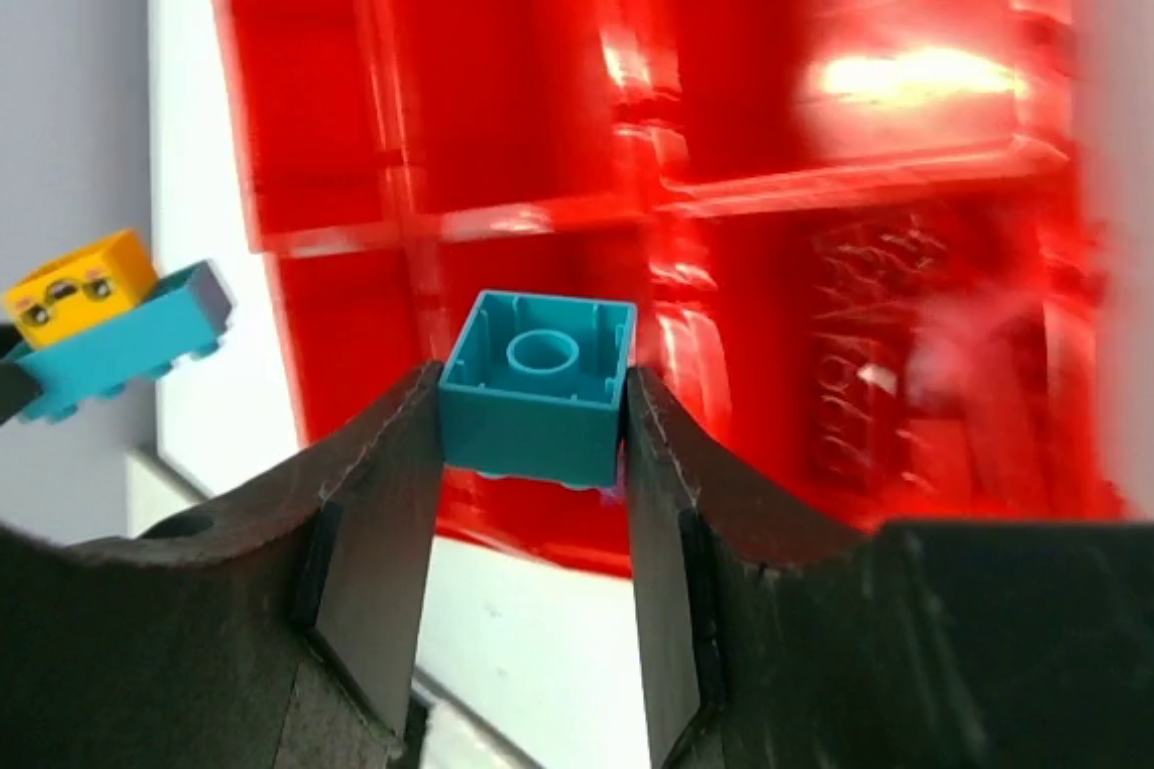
> If the blue brick at (531, 382) and the yellow lego at (99, 281) were both pushed leftward across the camera's view, which of the yellow lego at (99, 281) or the blue brick at (531, 382) would be in the lead?
the yellow lego
> Would a stick that only spans the distance from the camera to the yellow lego at (99, 281) be long enough to touch the blue brick at (531, 382) from the camera?
yes
> Spin the picture half a turn in its own plane. Which side of the yellow lego at (99, 281) is the blue brick at (531, 382) on then, right or left?
left
> If a fog effect that thickens with distance were added to this image, which of the blue brick at (531, 382) or the yellow lego at (99, 281) would look more washed out?
the yellow lego
